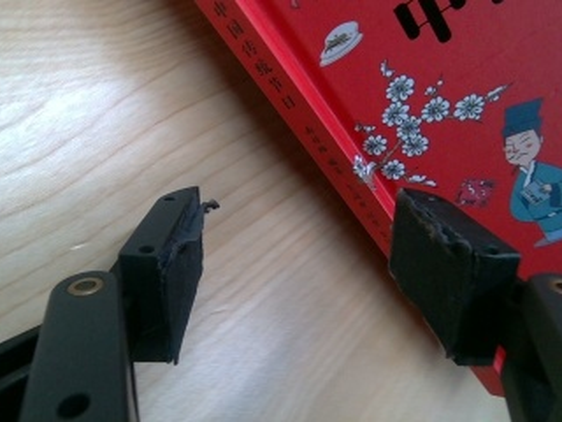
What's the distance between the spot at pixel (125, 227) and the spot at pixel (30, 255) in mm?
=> 23 mm.
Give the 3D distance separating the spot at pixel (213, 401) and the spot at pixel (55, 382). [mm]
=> 76 mm.
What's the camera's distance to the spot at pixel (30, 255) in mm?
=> 85 mm.
